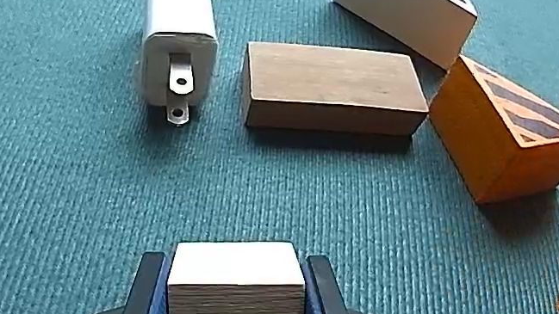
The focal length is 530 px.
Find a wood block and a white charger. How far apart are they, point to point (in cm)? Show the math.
Wood block: at (511, 144), depth ≈ 14.4 cm
White charger: at (180, 31), depth ≈ 15.1 cm
Difference in the image plane ≈ 10.4 cm
Depth difference = 15.1 - 14.4 = 0.7 cm
Distance = √(difference in the image plane² + depth difference²) = √(10.4² + 0.7²) = 10.4 cm
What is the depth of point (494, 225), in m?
0.16
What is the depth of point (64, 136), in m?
0.16
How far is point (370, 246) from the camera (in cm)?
14.8
